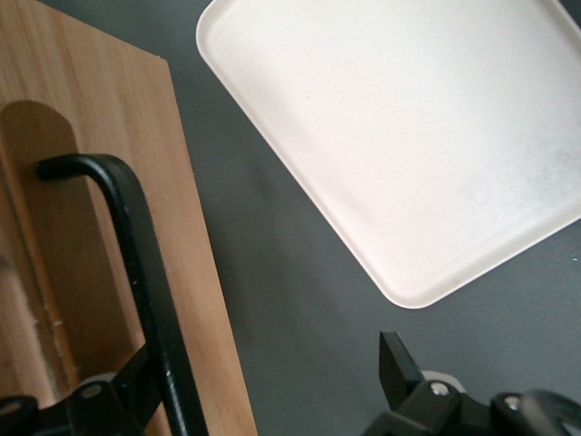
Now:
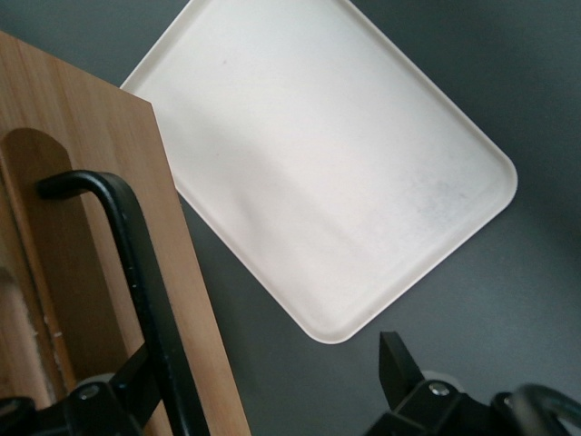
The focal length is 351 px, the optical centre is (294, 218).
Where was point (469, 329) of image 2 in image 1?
[562, 309]
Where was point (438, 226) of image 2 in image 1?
[548, 199]
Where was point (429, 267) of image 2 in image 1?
[530, 241]
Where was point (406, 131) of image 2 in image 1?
[531, 88]
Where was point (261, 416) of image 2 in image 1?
[324, 369]
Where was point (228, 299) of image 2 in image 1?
[303, 253]
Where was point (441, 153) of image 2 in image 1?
[569, 118]
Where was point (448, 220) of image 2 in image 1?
[560, 193]
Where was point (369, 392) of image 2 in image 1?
[439, 359]
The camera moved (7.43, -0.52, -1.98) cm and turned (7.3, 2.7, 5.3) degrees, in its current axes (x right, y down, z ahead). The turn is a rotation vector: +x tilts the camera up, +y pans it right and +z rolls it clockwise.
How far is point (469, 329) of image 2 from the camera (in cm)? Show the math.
Same point in image 1: (562, 309)
Lens distortion: small
With the camera's turn undone = (562, 309) rotated by (-7.3, -2.7, -5.3) degrees = (555, 329)
Parallax in x = 555 - 469 = 86 px
Pixels from centre = 555 - 294 = 261 px
Depth = (focal length * move right - pixels from centre * move ahead) / parallax = (351 * 7.43 - 261 * (-1.98)) / 86 = (2607.93 - (-516.78)) / 86 = 3124.71 / 86 = 36.3 cm
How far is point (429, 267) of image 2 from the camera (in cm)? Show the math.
Same point in image 1: (530, 241)
Lens distortion: small
With the camera's turn undone = (530, 241) rotated by (-7.3, -2.7, -5.3) degrees = (513, 264)
Parallax in x = 513 - 429 = 84 px
Pixels from centre = 513 - 294 = 219 px
Depth = (focal length * move right - pixels from centre * move ahead) / parallax = (351 * 7.43 - 219 * (-1.98)) / 84 = (2607.93 - (-433.62)) / 84 = 3041.55 / 84 = 36.2 cm
